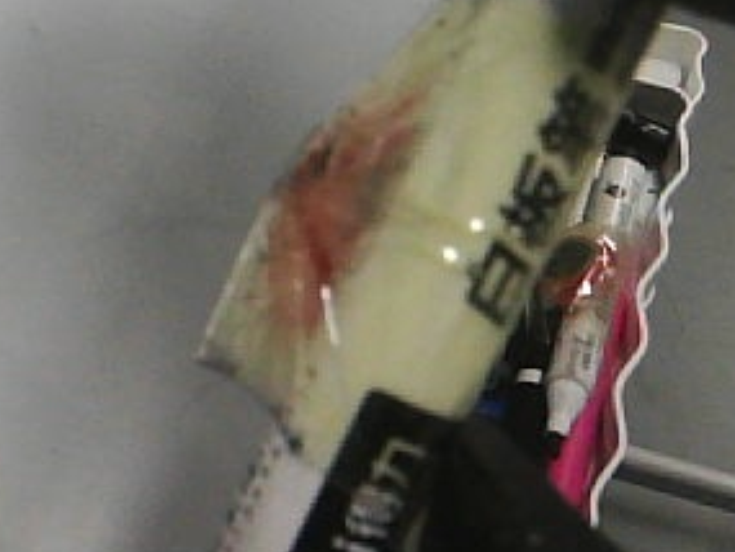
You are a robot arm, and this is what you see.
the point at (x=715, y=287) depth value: 54.5 in
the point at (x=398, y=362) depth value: 4.3 in
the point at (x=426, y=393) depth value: 4.3 in
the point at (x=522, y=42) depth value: 4.3 in
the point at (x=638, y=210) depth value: 19.7 in
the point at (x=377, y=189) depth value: 4.4 in
